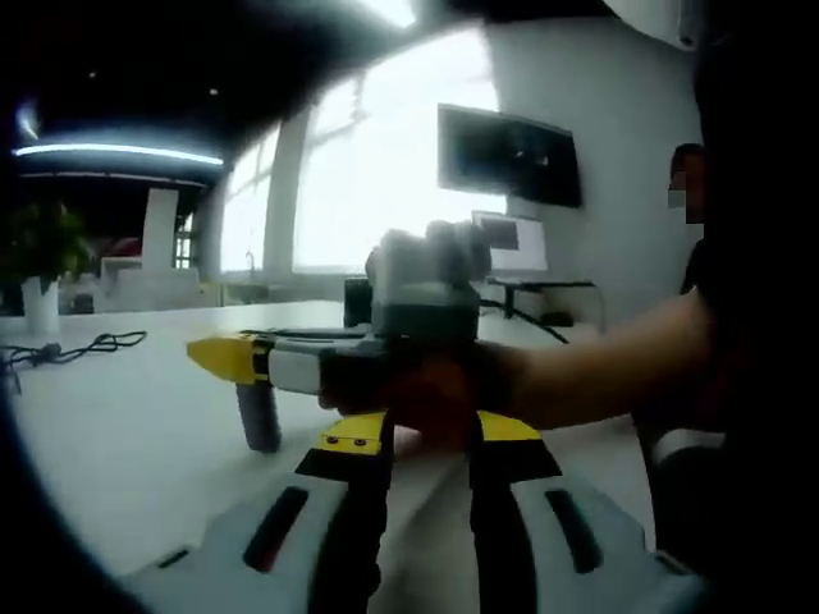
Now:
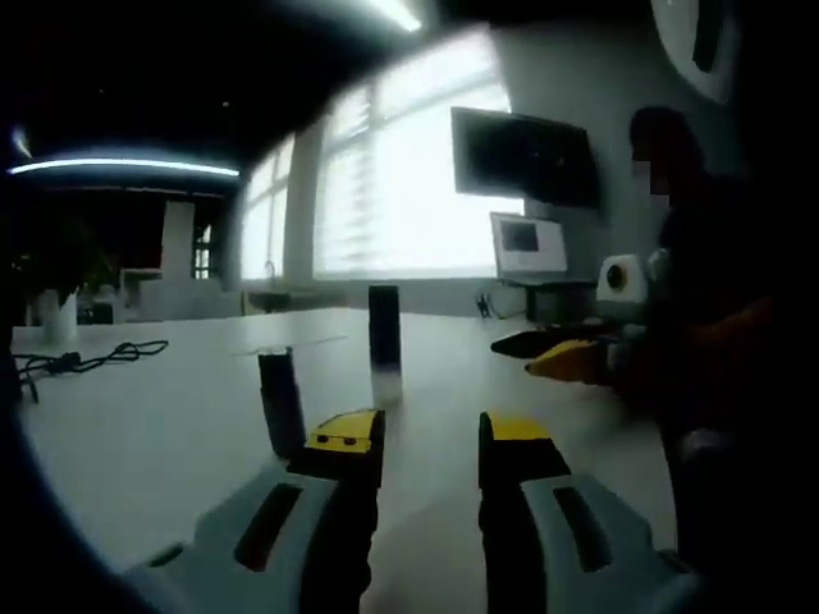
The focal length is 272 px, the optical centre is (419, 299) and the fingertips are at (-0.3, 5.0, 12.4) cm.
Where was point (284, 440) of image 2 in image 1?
[261, 435]
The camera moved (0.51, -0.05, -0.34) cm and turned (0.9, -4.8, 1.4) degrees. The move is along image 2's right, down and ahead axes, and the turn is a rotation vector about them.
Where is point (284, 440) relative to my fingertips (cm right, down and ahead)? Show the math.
In image 1: (261, 435)
Lens distortion: too large to triangulate
Depth by eye ≈ 15.5 cm
Right of the camera ≈ -9.4 cm
Down from the camera ≈ 9.9 cm
From the fingertips = (right, down, depth) - fingertips = (-9.4, 9.9, 15.5) - (-0.3, 5.0, 12.4) = (-9.1, 4.9, 3.1) cm
Between the fingers? no
